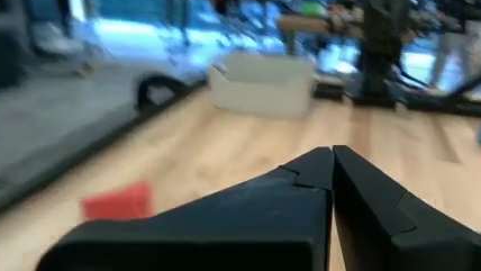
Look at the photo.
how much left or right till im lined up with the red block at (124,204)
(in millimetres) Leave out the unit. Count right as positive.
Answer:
-179
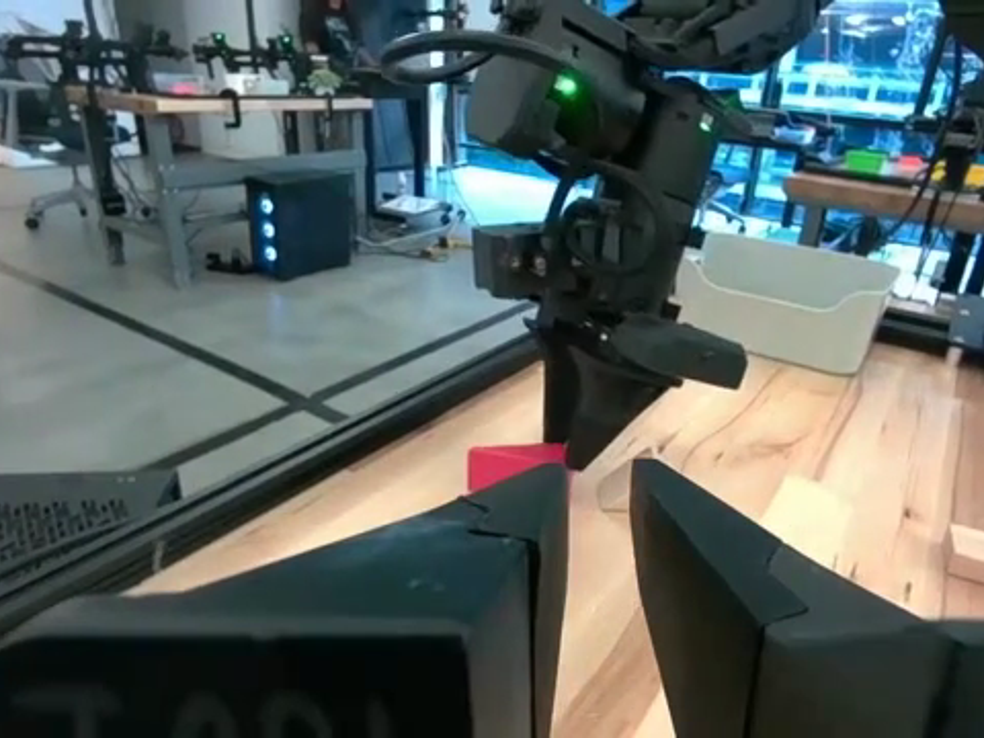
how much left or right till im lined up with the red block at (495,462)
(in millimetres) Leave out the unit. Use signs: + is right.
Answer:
-34
